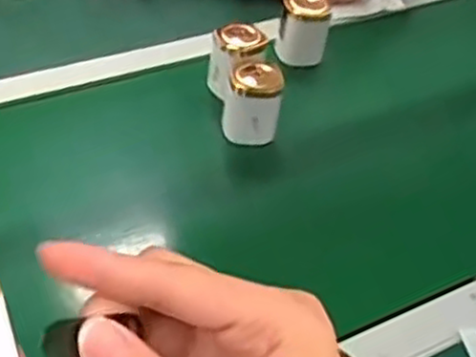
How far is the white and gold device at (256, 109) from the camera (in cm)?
78.3
